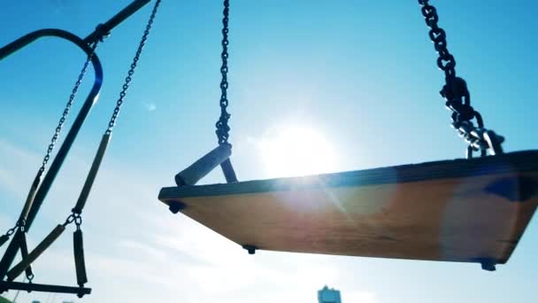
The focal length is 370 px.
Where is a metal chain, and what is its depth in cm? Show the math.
Location: (67, 110)
Endpoints: (39, 172), (97, 41)
Size in pixels = √((97 − 39)² + (172 − 41)²) = 143 px
True size ≈ 75.3 cm
Depth = focal length × true size / size in pixels = 370 × 75.3 / 143 = 194.8 cm
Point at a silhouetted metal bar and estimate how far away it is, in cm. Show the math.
Location: (92, 174)
Endpoints: (76, 213), (108, 134)
Size in pixels = √((108 − 76)² + (213 − 134)²) = 85 px
True size ≈ 35.9 cm
Depth = focal length × true size / size in pixels = 370 × 35.9 / 85 = 156.3 cm
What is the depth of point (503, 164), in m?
0.643
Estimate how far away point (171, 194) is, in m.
0.882
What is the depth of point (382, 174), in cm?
70.6
